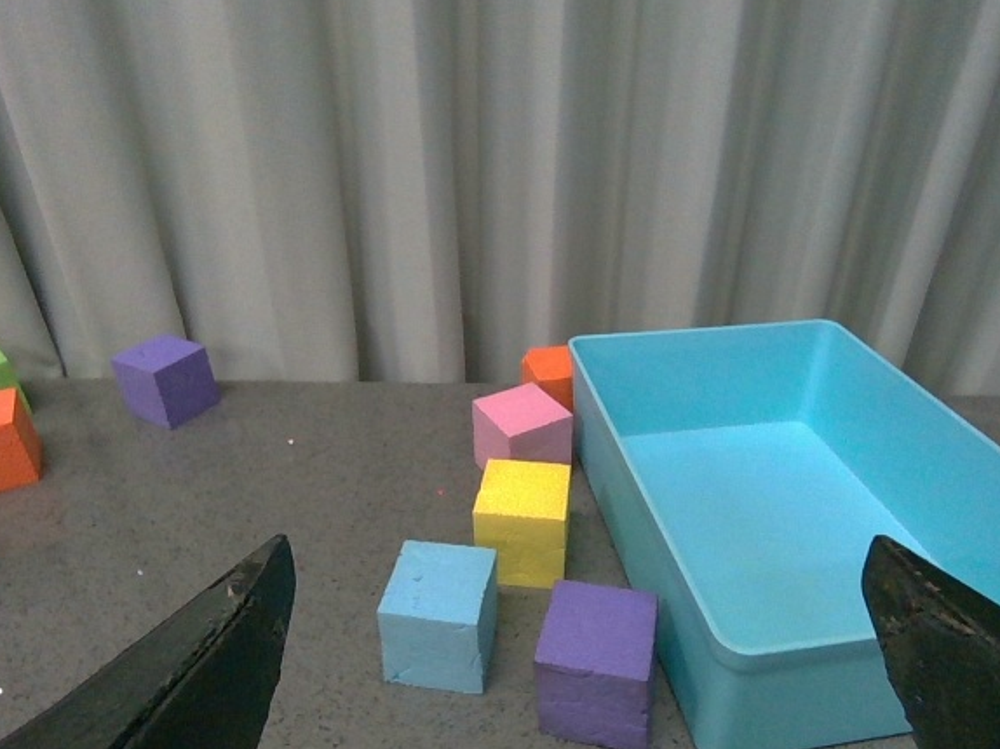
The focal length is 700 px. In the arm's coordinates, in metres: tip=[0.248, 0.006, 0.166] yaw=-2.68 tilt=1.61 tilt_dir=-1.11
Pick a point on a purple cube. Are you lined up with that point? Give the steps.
Purple cube: pixel (596, 662)
Where the gripper would land if lowered vertically: below the picture
Error right in the picture ≈ 0.029 m
Error up in the picture ≈ 0.163 m
Picture right, in the arm's axes = (cos(yaw), sin(yaw)) = (cos(-2.68), sin(-2.68)) = (-0.895, -0.445)
Picture up, in the arm's axes = (-sin(yaw), cos(yaw)) = (0.445, -0.895)
Move = error right × picture right + error up × picture up = 0.029 × (-0.895, -0.445) + 0.163 × (0.445, -0.895) = (0.047, -0.159) m
Target = tip + move = (0.248, 0.006) + (0.047, -0.159) = (0.295, -0.153) m
Length of the move = √(0.047² + (-0.159)²) = 0.166 m
Lined up (within 0.02 m)? 0.166 ≥ 0.02, so no
